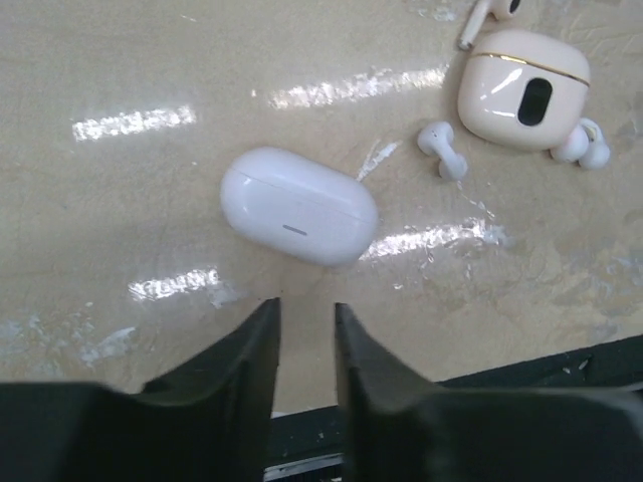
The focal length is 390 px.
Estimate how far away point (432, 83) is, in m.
0.17
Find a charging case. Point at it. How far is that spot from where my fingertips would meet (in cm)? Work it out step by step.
Where the fingertips would meet: pixel (306, 309), depth ≈ 14.8 cm
Charging case: pixel (293, 205), depth ≈ 15.5 cm
Ahead = object depth - fingertip depth = 15.5 - 14.8 = 0.7 cm
Right of the fingertips ≈ -0.5 cm
Down from the fingertips ≈ -4.0 cm
Straight-line distance = sqrt(ahead^2 + right^2 + down^2) = sqrt(0.7^2 + (-0.5)^2 + (-4.0)^2) = 4.1 cm
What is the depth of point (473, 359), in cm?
20.4
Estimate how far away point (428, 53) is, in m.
0.17
